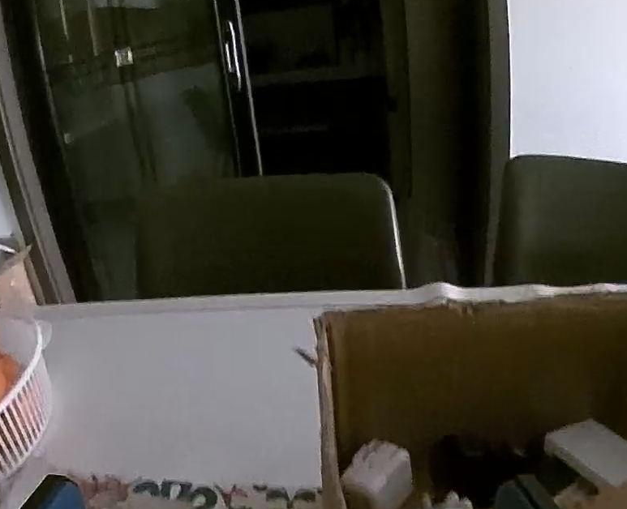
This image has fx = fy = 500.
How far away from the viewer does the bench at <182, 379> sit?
about 47.5 centimetres
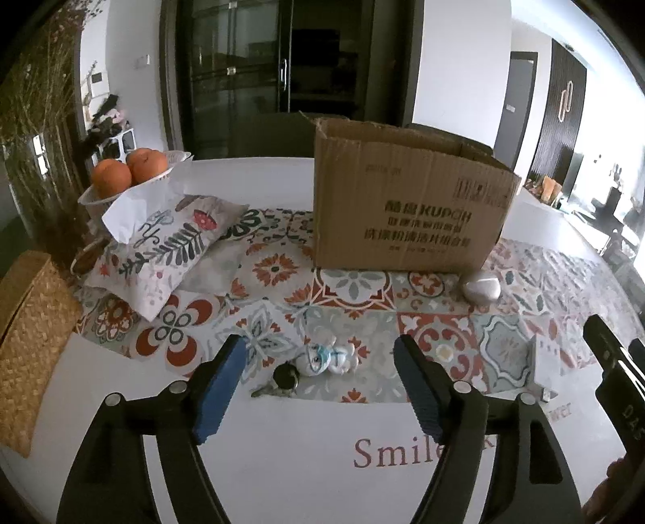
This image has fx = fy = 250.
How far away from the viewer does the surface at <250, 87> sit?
about 116.0 centimetres
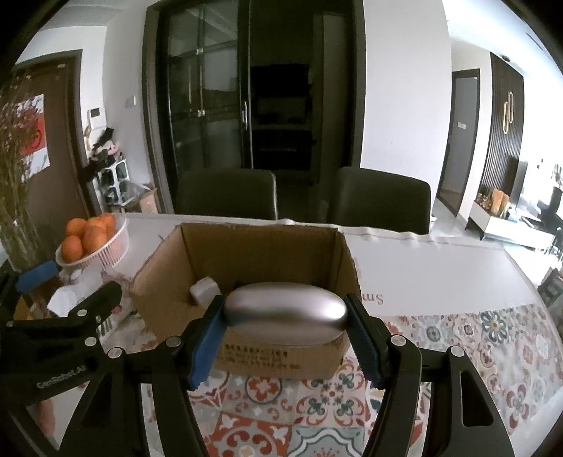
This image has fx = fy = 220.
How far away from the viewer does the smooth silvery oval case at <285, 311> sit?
about 9.5 centimetres
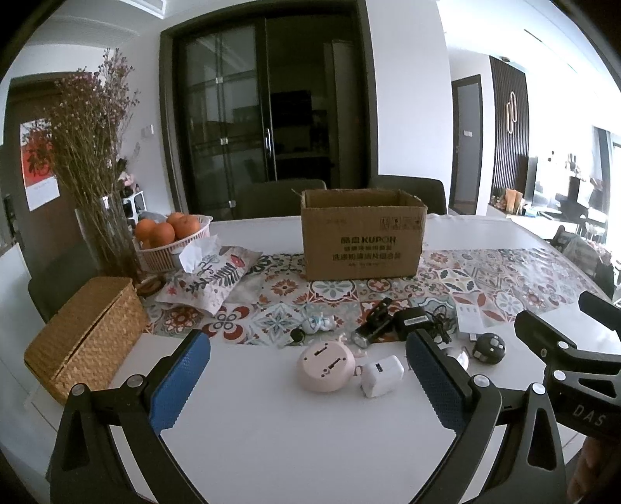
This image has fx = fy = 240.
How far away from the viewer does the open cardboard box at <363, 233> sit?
about 41.3 centimetres
